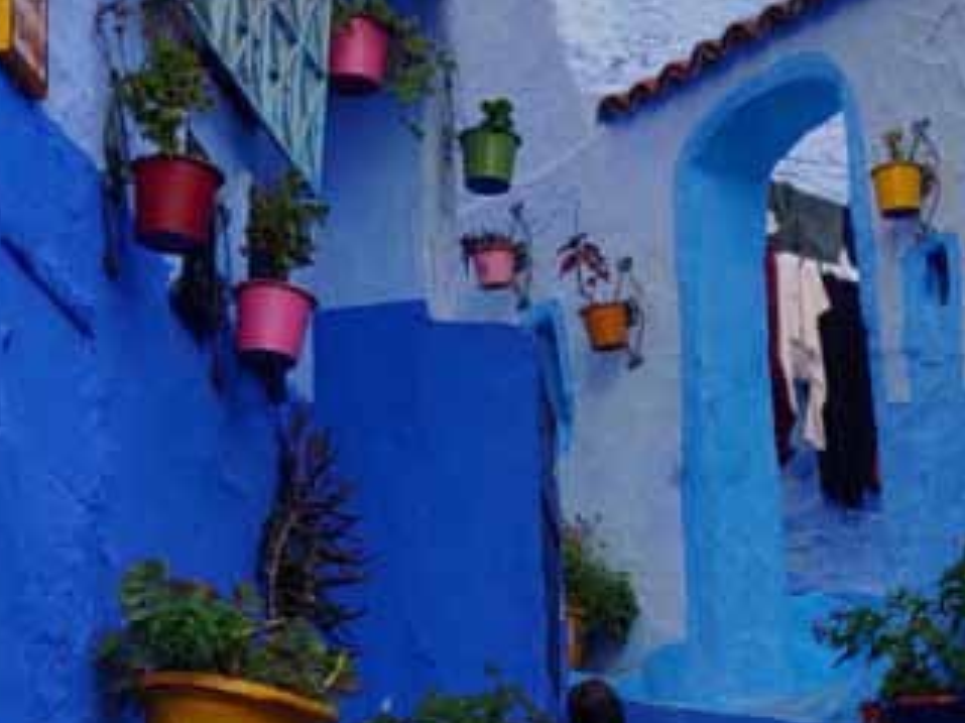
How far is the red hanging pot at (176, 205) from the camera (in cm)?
757.0
